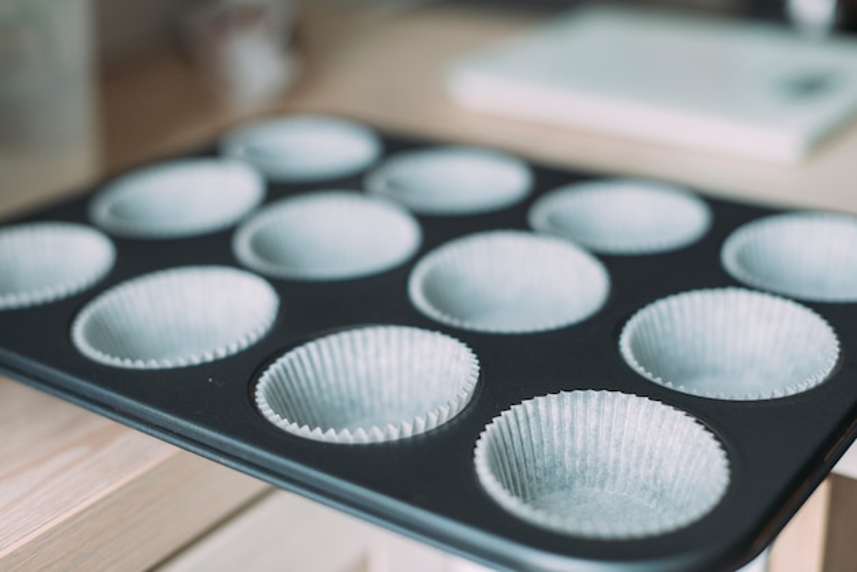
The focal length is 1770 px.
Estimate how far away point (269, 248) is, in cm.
61.9
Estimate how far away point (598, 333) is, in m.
0.525
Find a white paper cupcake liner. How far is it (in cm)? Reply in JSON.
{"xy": [601, 465], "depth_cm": 49.1}
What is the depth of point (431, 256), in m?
0.580
